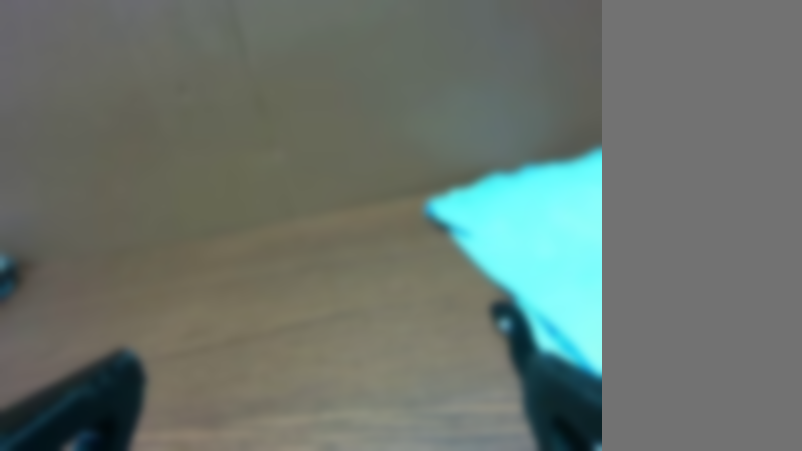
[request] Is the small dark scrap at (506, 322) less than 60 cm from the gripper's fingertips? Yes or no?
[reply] yes
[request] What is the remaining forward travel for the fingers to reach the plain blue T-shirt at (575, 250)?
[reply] 27.0 cm
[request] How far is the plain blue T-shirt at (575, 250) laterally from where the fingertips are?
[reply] right 22.9 cm
